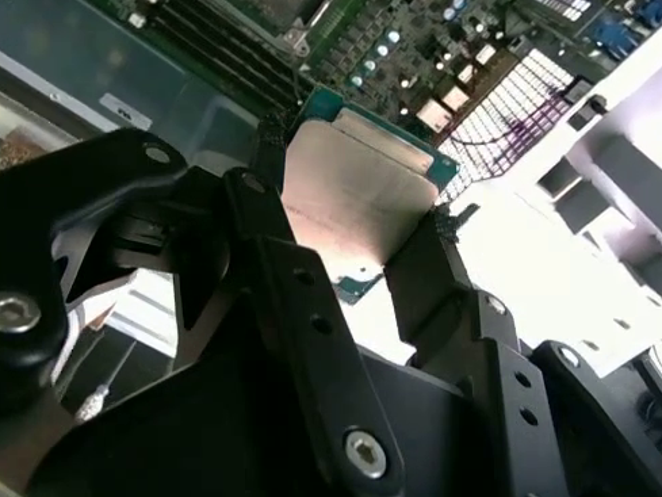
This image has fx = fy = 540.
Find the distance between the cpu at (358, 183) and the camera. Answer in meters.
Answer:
0.144 m
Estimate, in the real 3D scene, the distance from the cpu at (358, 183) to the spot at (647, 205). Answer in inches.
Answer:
13.1 in
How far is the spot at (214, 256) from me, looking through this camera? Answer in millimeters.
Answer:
103 mm
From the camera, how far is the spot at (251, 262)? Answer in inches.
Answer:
3.4 in
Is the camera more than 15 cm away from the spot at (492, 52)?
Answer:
yes
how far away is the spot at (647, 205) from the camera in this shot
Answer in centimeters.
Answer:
39.2 cm
